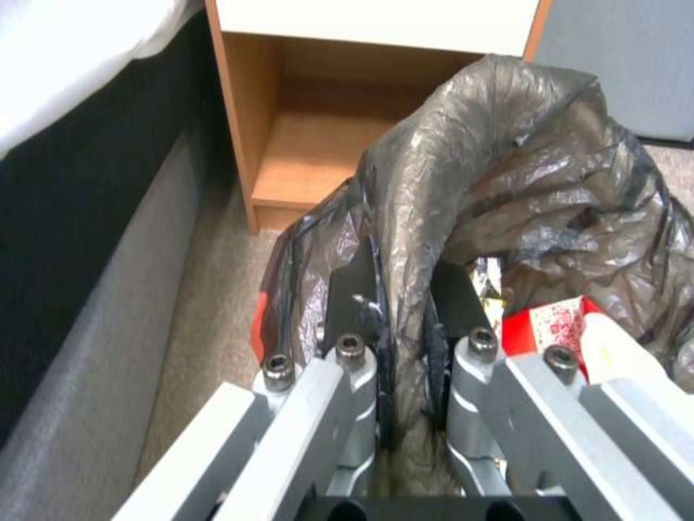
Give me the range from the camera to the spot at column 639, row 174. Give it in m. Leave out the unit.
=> 0.207
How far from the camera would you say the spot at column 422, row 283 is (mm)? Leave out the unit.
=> 111
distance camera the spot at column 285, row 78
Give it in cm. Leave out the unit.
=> 76.1
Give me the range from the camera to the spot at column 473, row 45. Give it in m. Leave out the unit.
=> 0.418
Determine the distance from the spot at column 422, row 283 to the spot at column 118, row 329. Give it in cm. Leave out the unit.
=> 38.9
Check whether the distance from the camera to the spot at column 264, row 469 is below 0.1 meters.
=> yep
